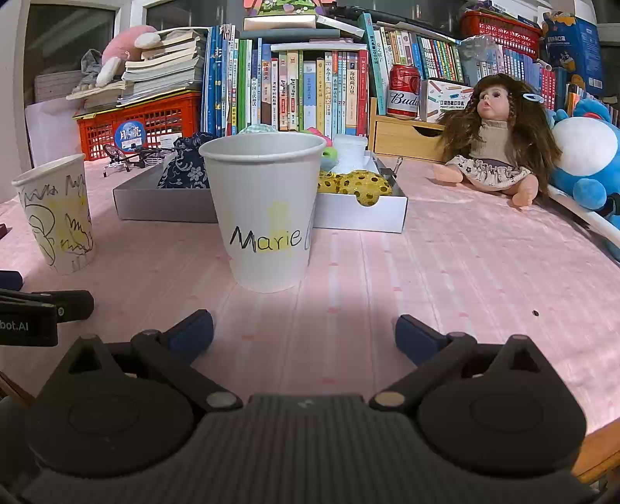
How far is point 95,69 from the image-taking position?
500 millimetres

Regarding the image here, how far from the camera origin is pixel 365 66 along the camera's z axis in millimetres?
492

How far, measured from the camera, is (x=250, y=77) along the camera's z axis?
0.54 metres

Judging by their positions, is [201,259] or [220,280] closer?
[220,280]

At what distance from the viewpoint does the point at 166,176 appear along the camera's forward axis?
0.969ft

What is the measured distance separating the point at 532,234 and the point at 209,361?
35.6 cm

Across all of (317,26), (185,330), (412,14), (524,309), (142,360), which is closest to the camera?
(142,360)

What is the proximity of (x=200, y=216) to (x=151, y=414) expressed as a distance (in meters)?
0.23

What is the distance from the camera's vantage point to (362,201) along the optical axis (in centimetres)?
24.6

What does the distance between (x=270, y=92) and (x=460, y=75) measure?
44.4cm

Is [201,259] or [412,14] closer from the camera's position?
[201,259]

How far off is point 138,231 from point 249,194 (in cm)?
17.5

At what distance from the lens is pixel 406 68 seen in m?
0.47

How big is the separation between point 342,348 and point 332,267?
7.4cm

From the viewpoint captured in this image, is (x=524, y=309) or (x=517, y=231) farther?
(x=517, y=231)

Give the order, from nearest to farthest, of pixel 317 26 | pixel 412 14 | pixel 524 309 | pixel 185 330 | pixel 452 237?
pixel 185 330, pixel 524 309, pixel 452 237, pixel 317 26, pixel 412 14

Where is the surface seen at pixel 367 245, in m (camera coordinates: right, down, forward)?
(0.051, -0.001, 0.237)

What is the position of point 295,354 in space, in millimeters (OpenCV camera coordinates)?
(-5, 55, 139)

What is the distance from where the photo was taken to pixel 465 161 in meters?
0.42

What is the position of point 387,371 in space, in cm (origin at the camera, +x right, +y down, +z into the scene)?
(4.0, 6.1, 12.9)

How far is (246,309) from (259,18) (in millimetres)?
639

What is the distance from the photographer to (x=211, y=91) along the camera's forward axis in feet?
1.76

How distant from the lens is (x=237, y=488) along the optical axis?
0.03 m
